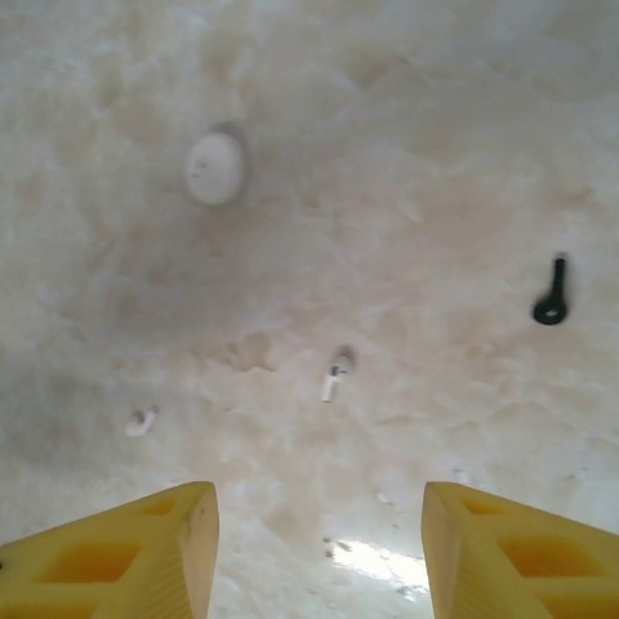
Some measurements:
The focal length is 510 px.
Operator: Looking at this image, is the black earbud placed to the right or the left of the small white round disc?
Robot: Right.
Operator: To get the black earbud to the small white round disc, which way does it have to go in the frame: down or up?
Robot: Up.
